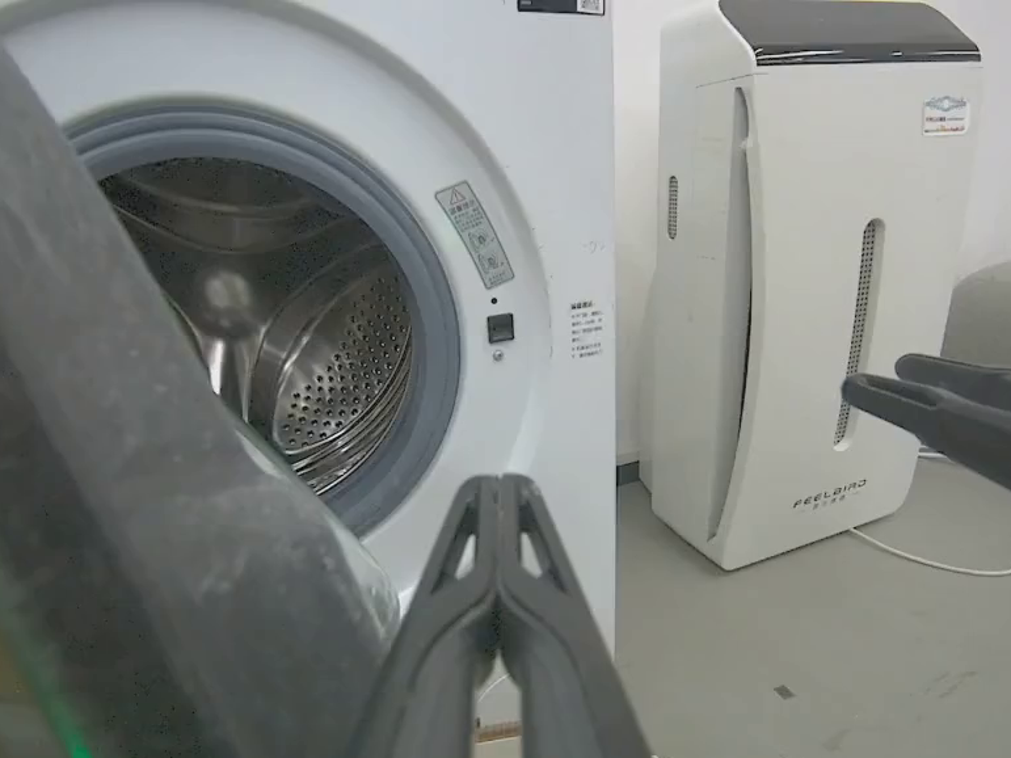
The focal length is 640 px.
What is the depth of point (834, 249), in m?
0.778
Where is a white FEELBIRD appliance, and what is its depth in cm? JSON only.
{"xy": [805, 264], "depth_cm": 77.1}
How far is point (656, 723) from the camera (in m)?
0.738
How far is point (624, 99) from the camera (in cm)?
97.0
